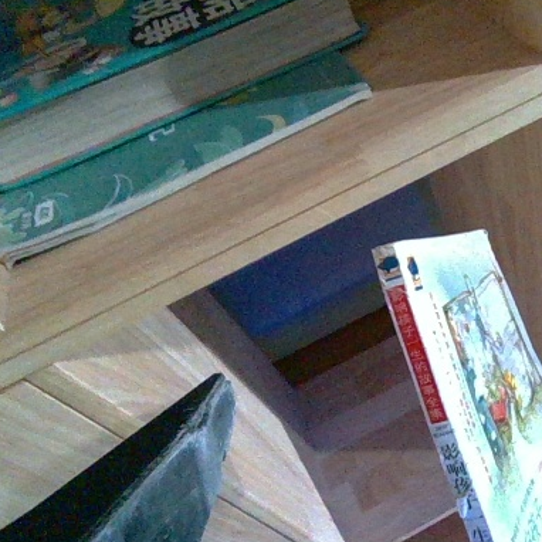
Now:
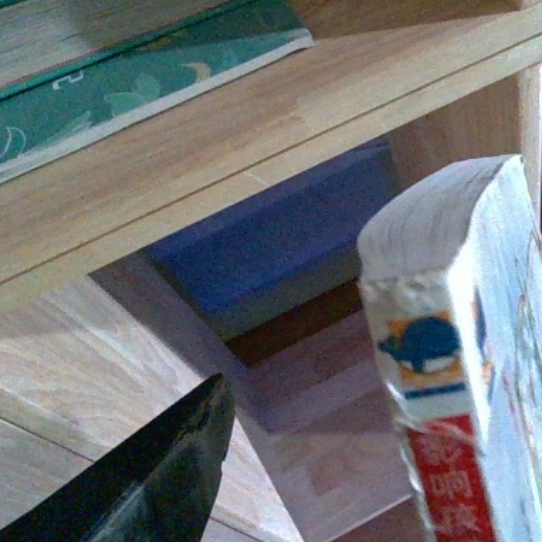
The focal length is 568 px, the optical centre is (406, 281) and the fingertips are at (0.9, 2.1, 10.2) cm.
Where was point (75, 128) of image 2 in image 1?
[173, 174]
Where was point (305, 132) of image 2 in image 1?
[368, 172]
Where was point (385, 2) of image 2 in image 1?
[433, 56]
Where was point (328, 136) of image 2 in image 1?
[386, 175]
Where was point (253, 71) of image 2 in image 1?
[321, 121]
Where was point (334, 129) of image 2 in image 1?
[392, 169]
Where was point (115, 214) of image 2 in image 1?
[209, 247]
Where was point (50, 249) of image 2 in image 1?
[155, 276]
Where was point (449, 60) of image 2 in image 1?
[490, 106]
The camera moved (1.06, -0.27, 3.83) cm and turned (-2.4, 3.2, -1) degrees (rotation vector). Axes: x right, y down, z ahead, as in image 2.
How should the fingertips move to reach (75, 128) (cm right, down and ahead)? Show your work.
Same point in image 1: (173, 174)
Lens distortion: small
With the camera's turn undone = (173, 174) rotated by (2.4, -3.2, 1) degrees = (135, 142)
Shift in x = 135 − 75 = 60 px
Pixels from centre = 135 − 406 = -271 px
Depth = (focal length × move right − pixels from centre × move ahead) ÷ shift = (568 × 1.06 − (-271) × 3.83) ÷ 60 = (602.08 − (-1037.93)) ÷ 60 = 1640.01 ÷ 60 = 27.3 cm
Right of the camera ≈ -16.1 cm
Down from the camera ≈ -7.4 cm
Offset = (right, down, depth) − fingertips = (-16.1, -7.4, 27.3) − (0.9, 2.1, 10.2) = (-17.0, -9.5, 17.1) cm
If I closed now, would that point be between the fingertips? no
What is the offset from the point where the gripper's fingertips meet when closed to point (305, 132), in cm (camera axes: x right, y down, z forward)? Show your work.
Same point in image 1: (368, 172)
Lens distortion: small
With the camera's turn undone = (368, 172) rotated by (2.4, -3.2, 1) degrees = (338, 146)
Shift in x = 338 − 305 = 33 px
Pixels from centre = 338 − 406 = -68 px
Depth = (focal length × move right − pixels from centre × move ahead) ÷ shift = (568 × 1.06 − (-68) × 3.83) ÷ 33 = (602.08 − (-260.44)) ÷ 33 = 862.52 ÷ 33 = 26.1 cm
Right of the camera = (x − centre x) × depth ÷ focal length = (305 − 406) × 26.1 ÷ 568 = -4.6 cm
Down from the camera = (y − centre y) × depth ÷ focal length = (132 − 281) × 26.1 ÷ 568 = -6.8 cm
Offset = (right, down, depth) − fingertips = (-4.6, -6.8, 26.1) − (0.9, 2.1, 10.2) = (-5.5, -8.9, 15.9) cm
If I closed now, would that point be between the fingertips? no
